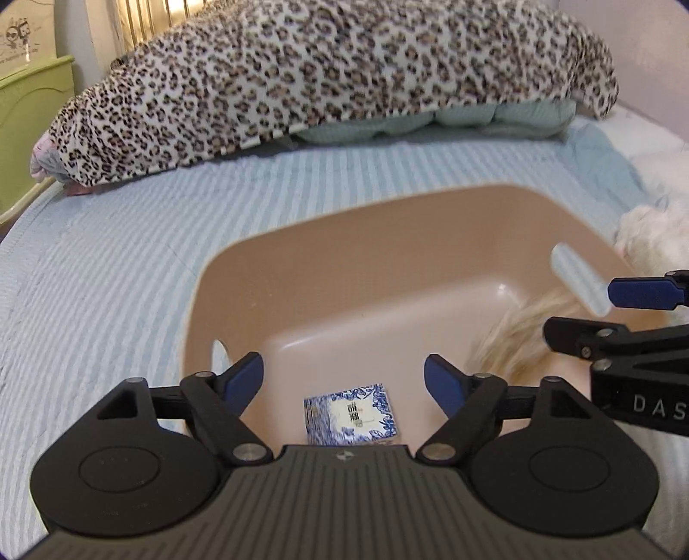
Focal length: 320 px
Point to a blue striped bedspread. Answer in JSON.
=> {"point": [108, 259]}
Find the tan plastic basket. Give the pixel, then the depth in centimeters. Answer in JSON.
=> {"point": [302, 241], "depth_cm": 25}
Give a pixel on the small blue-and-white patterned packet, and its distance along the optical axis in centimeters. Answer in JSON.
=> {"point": [351, 414], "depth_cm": 22}
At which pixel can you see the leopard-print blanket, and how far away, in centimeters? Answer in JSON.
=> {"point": [323, 78], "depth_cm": 50}
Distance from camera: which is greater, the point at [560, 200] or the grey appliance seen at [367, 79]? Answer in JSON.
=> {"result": null}
